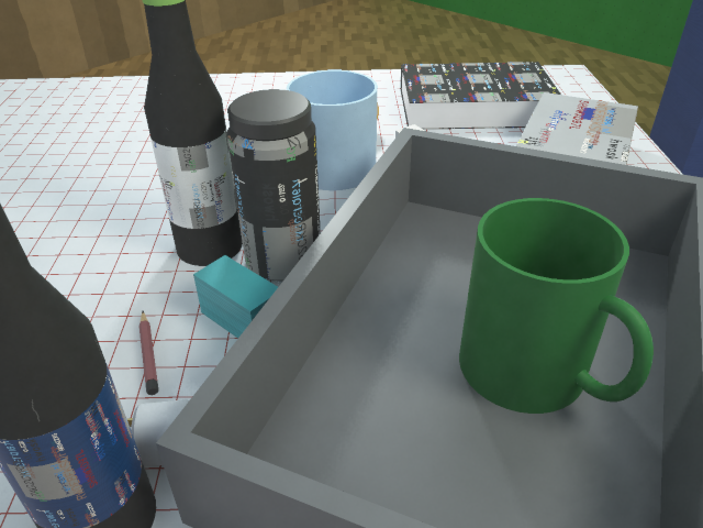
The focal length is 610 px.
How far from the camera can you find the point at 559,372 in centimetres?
38.3

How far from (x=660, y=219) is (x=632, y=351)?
13.6 centimetres

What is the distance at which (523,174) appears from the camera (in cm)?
54.6

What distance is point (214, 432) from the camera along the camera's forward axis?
0.334 m

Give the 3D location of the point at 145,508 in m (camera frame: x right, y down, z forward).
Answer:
(-0.114, 0.135, 0.337)

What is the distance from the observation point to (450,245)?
55.2cm

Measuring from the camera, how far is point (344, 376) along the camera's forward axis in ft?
1.417

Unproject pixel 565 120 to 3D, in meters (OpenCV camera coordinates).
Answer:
(0.224, -0.150, 0.650)

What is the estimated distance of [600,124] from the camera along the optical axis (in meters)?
0.641

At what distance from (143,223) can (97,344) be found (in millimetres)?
332

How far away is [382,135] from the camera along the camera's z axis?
731mm

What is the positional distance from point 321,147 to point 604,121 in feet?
0.978

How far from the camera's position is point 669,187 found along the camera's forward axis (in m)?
0.504

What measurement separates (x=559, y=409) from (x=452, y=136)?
26.5 centimetres

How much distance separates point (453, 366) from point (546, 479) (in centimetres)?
9.9

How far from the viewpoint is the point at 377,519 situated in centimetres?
27.2

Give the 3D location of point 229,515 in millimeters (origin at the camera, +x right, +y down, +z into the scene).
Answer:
(-64, 130, 318)

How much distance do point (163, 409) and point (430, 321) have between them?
0.687 feet
